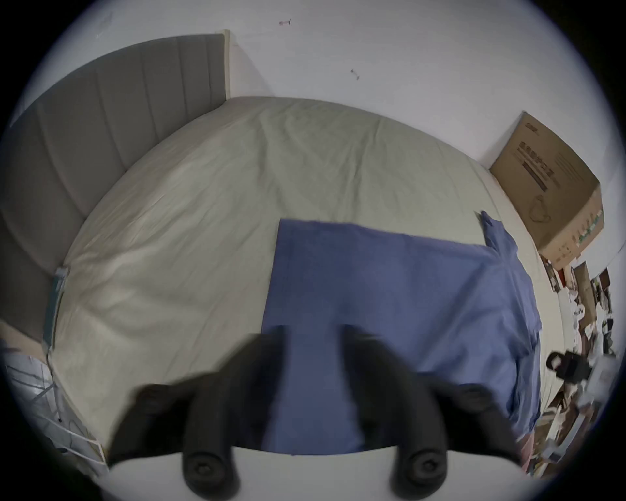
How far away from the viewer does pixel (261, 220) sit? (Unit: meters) 0.232
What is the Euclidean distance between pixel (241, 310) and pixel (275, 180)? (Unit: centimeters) 20.6
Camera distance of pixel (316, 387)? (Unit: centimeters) 13.9
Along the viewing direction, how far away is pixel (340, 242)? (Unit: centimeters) 22.8
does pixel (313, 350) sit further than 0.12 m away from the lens Yes.
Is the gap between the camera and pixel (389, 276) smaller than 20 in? Yes.
